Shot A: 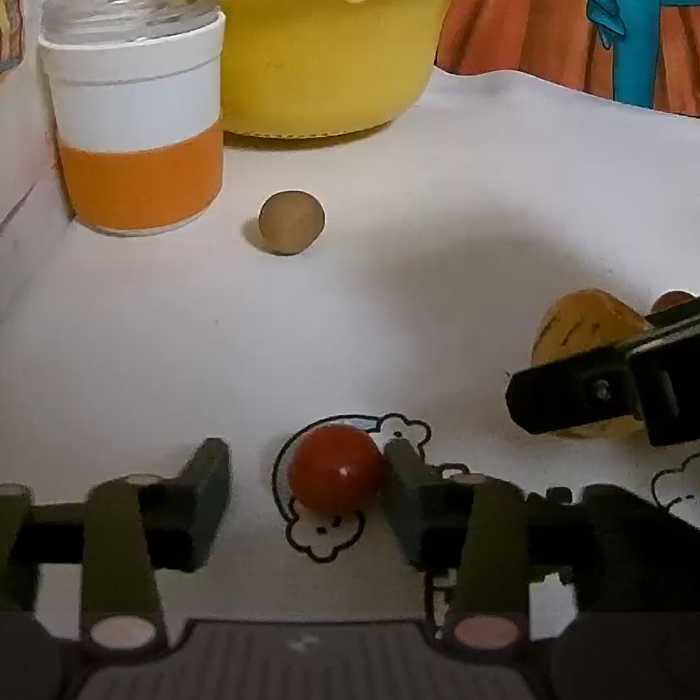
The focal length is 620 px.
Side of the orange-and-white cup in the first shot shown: left.
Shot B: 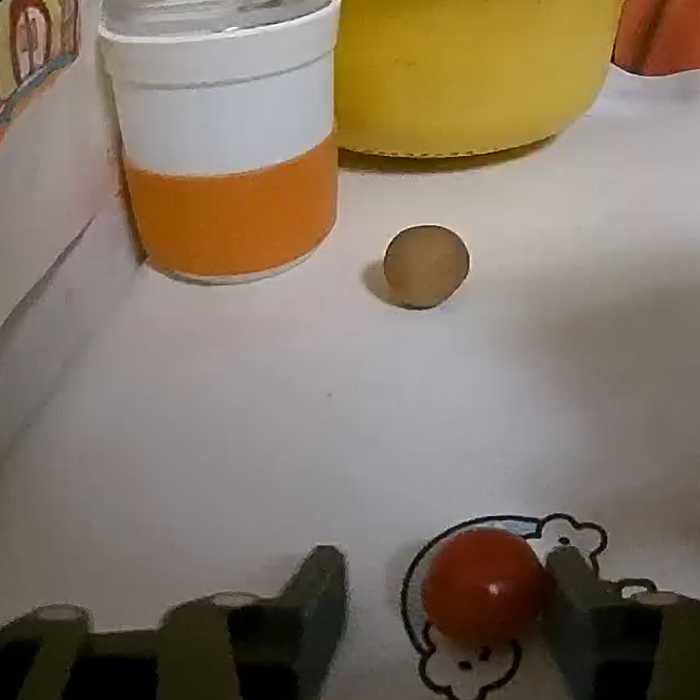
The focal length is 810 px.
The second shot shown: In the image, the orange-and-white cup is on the left.
